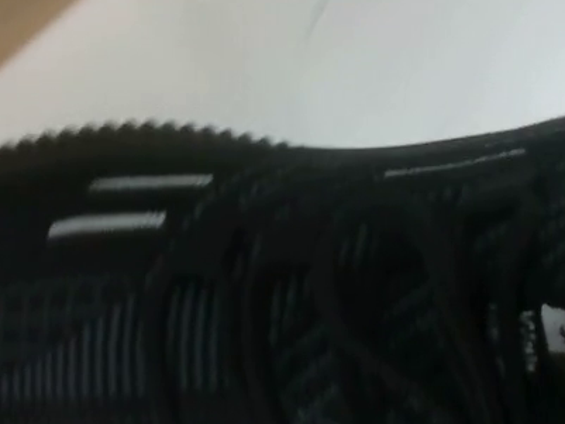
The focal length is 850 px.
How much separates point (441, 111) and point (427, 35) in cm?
3.3

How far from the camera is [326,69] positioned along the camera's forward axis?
364 mm

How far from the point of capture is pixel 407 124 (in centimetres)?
36.7

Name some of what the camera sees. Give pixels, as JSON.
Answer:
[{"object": "sneaker", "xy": [261, 357]}]

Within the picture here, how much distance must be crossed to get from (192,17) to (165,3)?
12 millimetres

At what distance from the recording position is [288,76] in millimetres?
363

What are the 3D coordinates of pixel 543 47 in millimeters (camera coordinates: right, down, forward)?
(112, -71, 371)

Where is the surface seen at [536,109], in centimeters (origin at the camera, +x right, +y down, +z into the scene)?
(11.0, -4.4, 37.1)

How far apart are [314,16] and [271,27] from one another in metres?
0.02

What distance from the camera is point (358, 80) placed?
365 mm

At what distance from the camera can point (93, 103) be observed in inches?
13.85

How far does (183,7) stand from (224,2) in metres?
0.02

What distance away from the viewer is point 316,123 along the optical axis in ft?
1.20

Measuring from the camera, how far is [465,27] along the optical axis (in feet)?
1.21

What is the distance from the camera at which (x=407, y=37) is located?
0.36 metres
